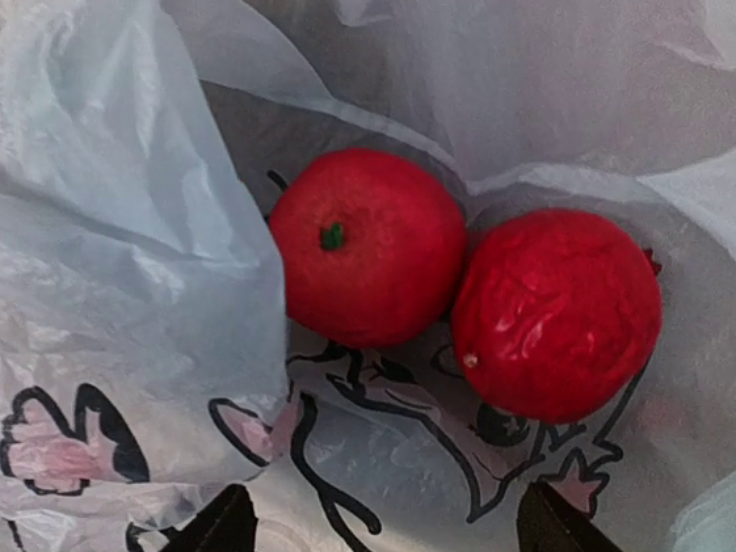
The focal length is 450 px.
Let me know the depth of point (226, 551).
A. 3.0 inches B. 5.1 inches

A

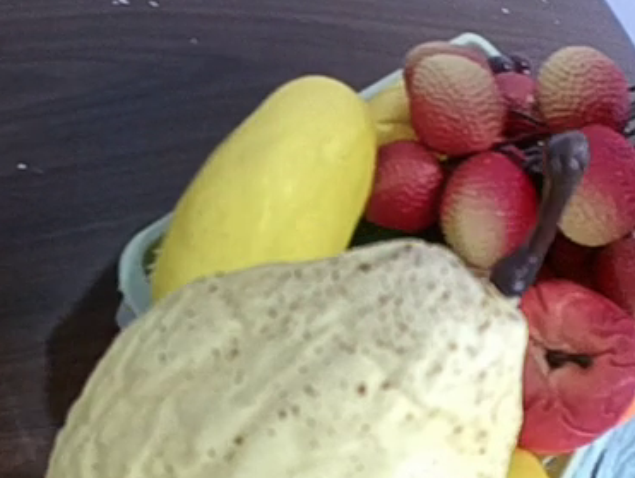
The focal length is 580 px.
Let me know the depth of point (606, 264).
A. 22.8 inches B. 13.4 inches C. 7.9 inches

C

